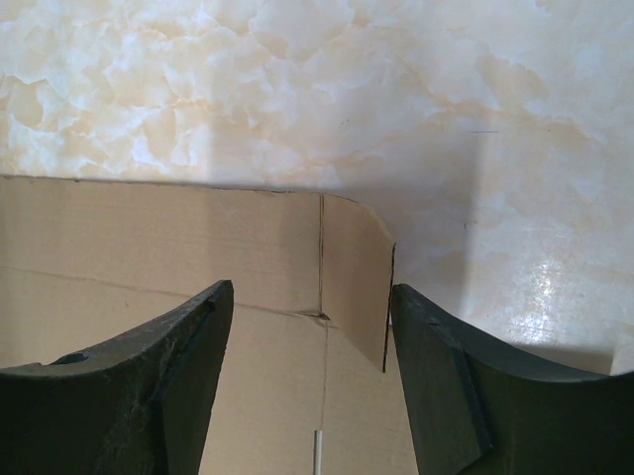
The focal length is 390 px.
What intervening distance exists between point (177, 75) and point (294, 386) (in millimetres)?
168

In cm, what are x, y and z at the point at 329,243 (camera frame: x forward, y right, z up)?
(18.0, 0.6, -0.2)

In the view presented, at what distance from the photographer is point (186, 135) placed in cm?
19.7

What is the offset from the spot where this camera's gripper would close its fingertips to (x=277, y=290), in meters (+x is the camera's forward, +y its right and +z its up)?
(0.044, -0.016, -0.005)

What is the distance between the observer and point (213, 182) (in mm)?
196

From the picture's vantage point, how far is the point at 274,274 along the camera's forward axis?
19.2 centimetres

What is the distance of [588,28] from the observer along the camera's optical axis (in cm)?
13.9

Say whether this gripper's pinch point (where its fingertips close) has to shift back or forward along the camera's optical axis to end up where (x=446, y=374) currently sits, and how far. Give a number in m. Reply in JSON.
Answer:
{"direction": "back", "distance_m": 0.062}

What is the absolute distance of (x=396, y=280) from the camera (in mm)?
174

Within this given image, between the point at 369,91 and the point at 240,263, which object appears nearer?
the point at 369,91

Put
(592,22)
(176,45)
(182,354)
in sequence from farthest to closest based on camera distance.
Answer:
(176,45), (592,22), (182,354)

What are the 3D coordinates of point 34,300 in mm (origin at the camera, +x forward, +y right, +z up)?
(250, -184, -39)

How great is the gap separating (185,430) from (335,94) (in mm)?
141

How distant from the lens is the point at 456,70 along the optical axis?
155mm

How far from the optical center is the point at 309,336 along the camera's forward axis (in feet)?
0.627

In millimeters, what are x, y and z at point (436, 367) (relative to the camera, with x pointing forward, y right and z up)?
(94, 29, -31)

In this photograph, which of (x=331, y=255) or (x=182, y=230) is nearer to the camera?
(x=331, y=255)

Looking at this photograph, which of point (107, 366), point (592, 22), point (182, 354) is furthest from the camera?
point (592, 22)

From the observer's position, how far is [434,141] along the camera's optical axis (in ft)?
0.529

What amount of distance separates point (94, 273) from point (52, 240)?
0.122 ft

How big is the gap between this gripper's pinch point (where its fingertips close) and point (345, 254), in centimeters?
3.6

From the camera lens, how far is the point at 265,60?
0.585 feet

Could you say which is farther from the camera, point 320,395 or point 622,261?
point 320,395

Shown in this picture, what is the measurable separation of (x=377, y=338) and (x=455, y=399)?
98mm

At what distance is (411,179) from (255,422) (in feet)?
0.497

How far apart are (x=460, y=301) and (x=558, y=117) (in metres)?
0.082

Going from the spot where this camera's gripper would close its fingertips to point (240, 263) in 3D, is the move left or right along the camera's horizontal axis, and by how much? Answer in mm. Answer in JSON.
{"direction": "left", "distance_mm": 35}
